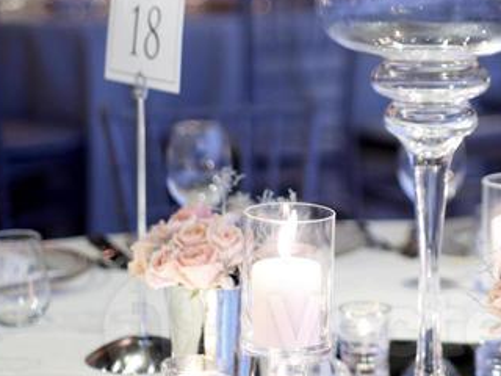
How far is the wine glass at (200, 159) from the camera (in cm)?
257.0
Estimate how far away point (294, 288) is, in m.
1.813
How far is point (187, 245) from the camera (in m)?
1.893
